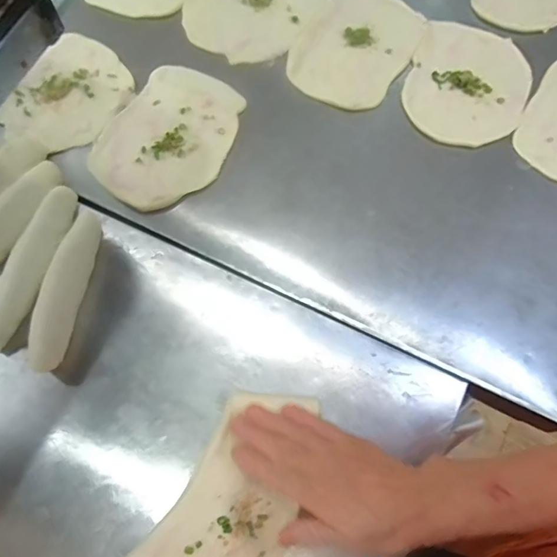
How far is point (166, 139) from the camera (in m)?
0.47
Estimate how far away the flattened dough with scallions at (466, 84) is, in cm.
49.1
